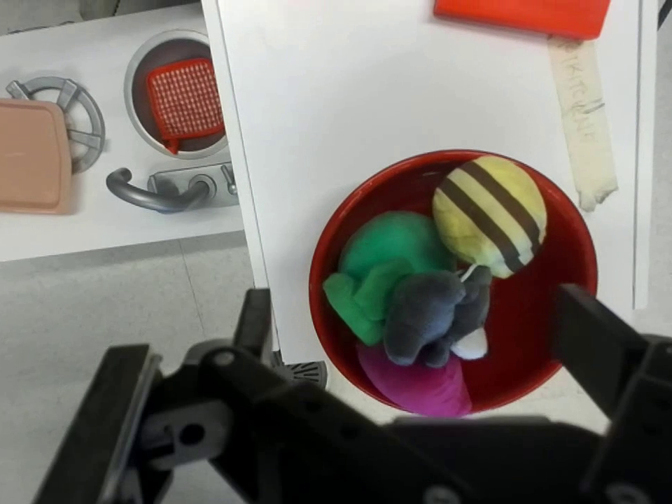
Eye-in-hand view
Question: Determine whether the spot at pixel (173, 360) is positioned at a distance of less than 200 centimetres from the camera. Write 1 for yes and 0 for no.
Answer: 1

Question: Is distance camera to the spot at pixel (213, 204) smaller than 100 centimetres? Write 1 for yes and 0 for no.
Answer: 1

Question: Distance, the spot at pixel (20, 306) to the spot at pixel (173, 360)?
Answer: About 40.8 centimetres, straight-line.

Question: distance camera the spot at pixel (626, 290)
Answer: Around 34.0 centimetres.

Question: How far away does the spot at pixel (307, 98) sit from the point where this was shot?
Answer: Somewhere near 31.7 centimetres.

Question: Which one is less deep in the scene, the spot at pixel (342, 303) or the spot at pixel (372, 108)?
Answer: Going with the spot at pixel (342, 303).

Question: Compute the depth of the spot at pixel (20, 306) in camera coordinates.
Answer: Depth: 128.1 centimetres.

